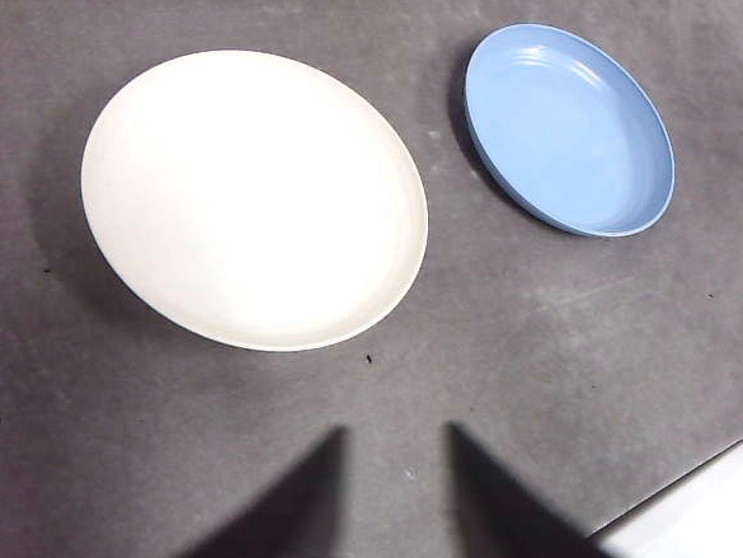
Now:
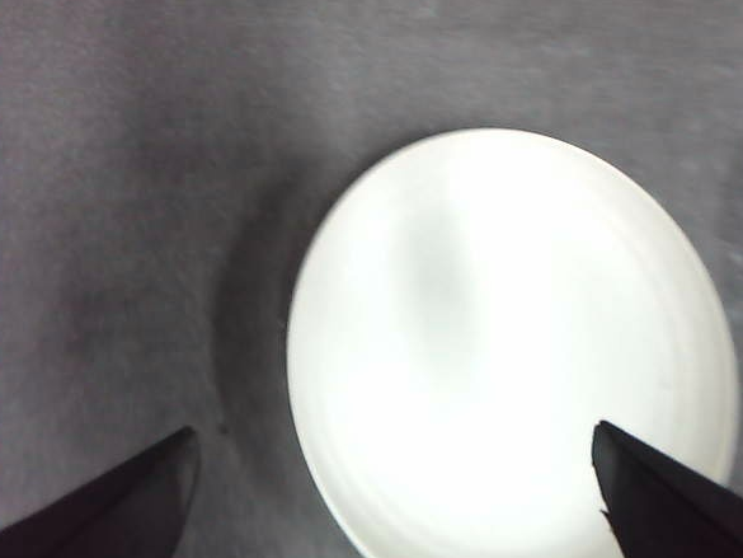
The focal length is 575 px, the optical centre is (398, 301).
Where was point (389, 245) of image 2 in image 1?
[159, 136]
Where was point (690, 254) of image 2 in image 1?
[383, 122]
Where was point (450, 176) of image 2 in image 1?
[199, 87]
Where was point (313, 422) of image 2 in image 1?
[112, 244]
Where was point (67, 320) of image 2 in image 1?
out of view
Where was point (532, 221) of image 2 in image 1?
[271, 116]
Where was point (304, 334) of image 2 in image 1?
[96, 189]
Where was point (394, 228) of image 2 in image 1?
[161, 124]
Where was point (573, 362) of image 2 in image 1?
[317, 204]
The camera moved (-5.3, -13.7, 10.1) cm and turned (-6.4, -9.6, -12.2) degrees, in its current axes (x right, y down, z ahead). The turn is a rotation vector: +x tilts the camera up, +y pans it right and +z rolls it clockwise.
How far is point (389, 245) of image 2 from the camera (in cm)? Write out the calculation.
Same point in image 1: (159, 136)
Lens distortion: small
Without the rotation = (159, 136) rotated by (6.4, 9.6, 12.2) degrees = (303, 37)
Parallax in y = 37 - 245 = -208 px
Pixels from centre = 37 - 301 = -264 px
Depth = (focal length * move down - pixels from centre * move ahead) / parallax = (575 * (-13.7) - (-264) * 10.1) / (-208) = (-7877.5 - (-2666.4)) / (-208) = -5211.1 / (-208) = 25.1 cm
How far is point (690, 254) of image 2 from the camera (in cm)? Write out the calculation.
Same point in image 1: (383, 122)
Lens distortion: small
Without the rotation = (383, 122) rotated by (6.4, 9.6, 12.2) degrees = (529, 57)
Parallax in y = 57 - 254 = -197 px
Pixels from centre = 57 - 301 = -244 px
Depth = (focal length * move down - pixels from centre * move ahead) / parallax = (575 * (-13.7) - (-244) * 10.1) / (-197) = (-7877.5 - (-2464.4)) / (-197) = -5413.1 / (-197) = 27.5 cm
